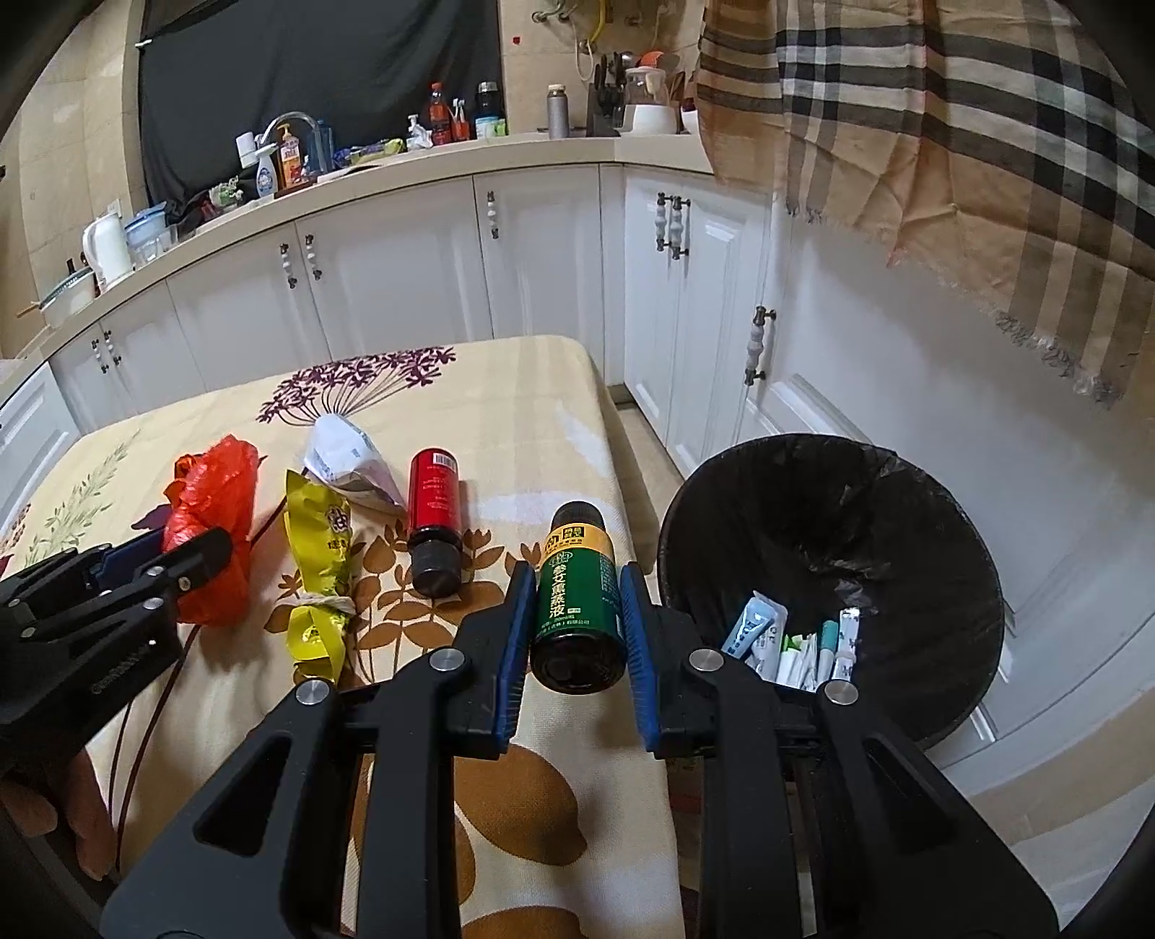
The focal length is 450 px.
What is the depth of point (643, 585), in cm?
10.7
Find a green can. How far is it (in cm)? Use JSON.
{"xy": [579, 647], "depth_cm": 9.5}
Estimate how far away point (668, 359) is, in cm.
93.3
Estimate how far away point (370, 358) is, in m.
0.34
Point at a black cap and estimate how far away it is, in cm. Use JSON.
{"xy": [434, 559], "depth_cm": 16.0}
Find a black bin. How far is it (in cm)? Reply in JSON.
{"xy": [820, 523], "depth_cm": 37.4}
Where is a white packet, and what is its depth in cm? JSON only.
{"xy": [343, 458], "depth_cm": 19.0}
